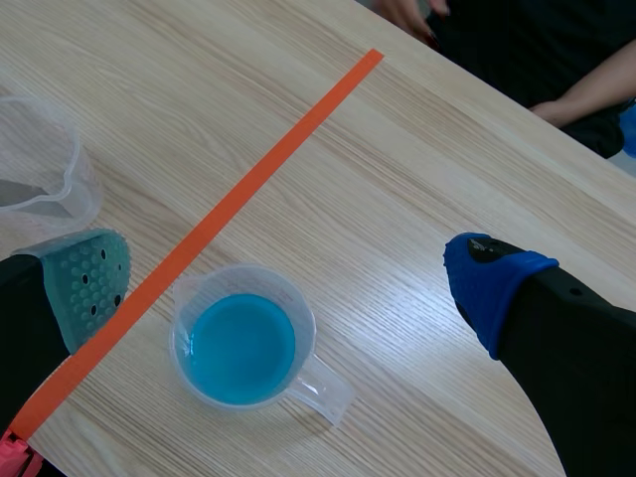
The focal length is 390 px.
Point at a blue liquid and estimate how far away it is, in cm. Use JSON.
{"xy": [241, 338], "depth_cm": 31.2}
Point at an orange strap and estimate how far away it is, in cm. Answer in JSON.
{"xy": [76, 368], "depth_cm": 29.9}
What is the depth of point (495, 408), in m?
0.354
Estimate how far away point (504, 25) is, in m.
0.698
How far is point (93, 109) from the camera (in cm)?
39.2
